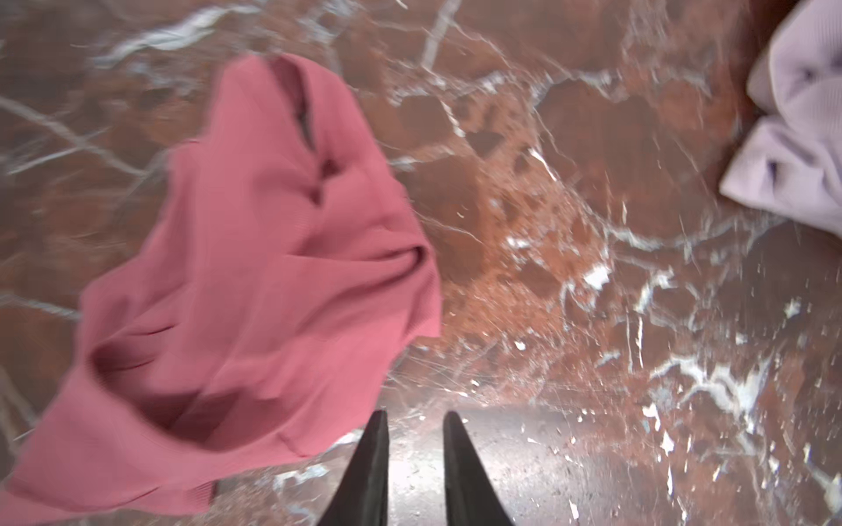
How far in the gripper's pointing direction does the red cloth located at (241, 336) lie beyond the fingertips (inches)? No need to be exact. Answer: 2 inches
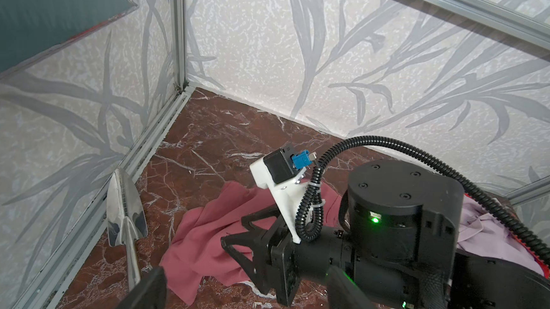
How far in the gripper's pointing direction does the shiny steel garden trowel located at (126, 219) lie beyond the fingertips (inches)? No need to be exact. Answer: 10 inches
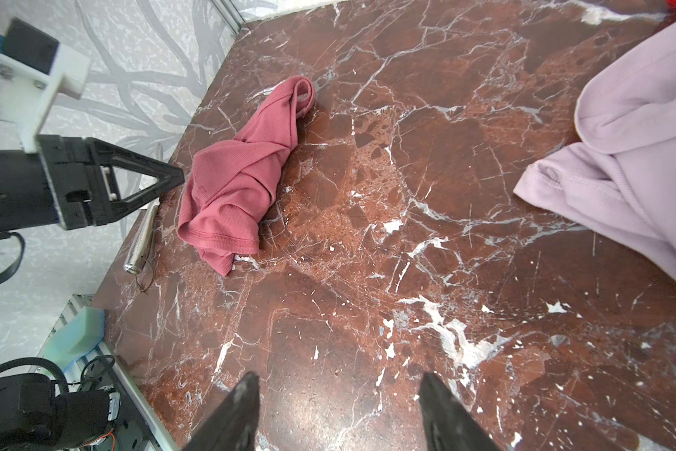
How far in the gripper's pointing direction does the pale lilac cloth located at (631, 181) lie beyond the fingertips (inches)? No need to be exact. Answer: 5 inches
